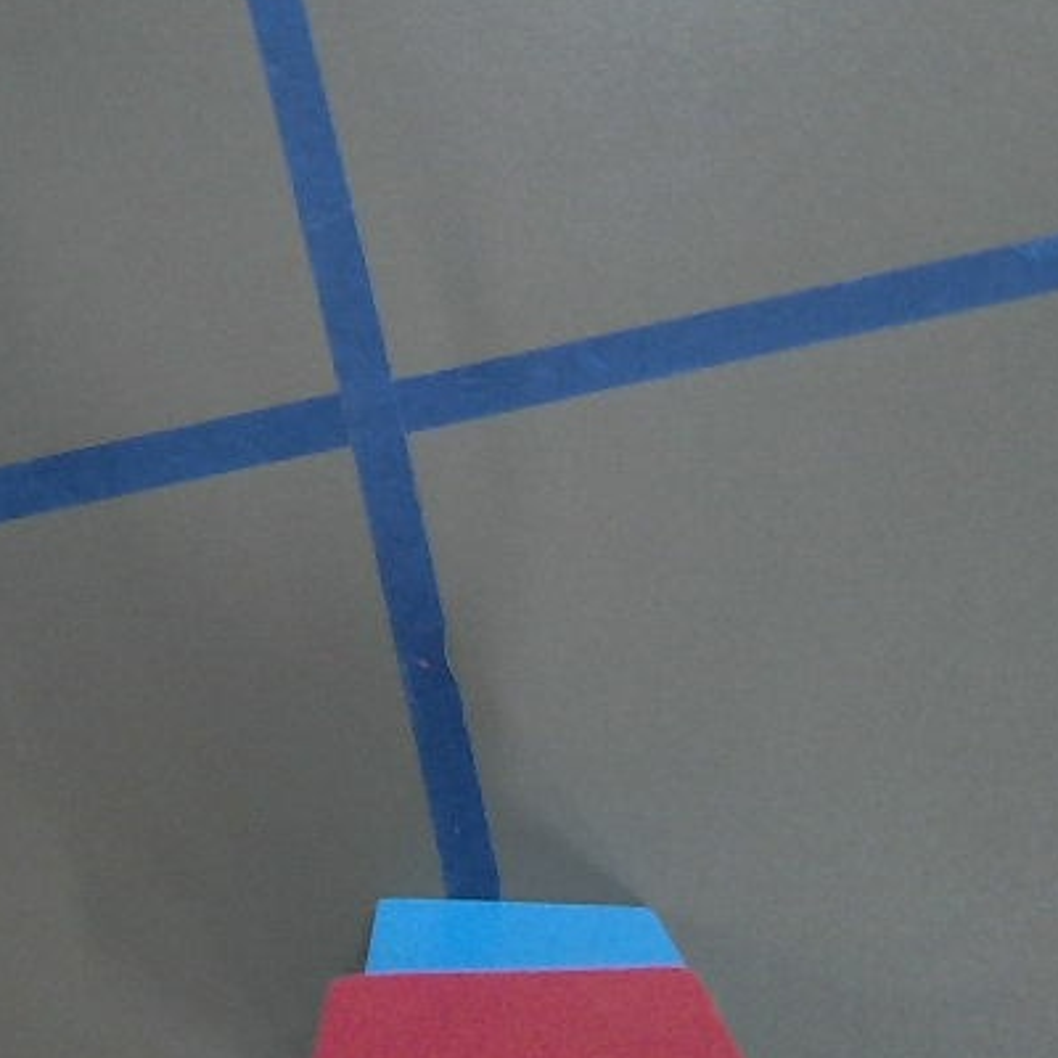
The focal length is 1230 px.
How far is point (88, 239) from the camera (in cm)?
22.8
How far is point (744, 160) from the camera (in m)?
0.225
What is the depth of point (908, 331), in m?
0.225
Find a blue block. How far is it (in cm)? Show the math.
Position in the image: (424, 937)
Endpoints: (374, 936), (667, 936)
Size in the image = 667 - 374 = 293 px
Real size ≈ 5.0 cm
Depth = focal length · real size / size in the image = 1230 · 5.0 / 293 = 21.0 cm
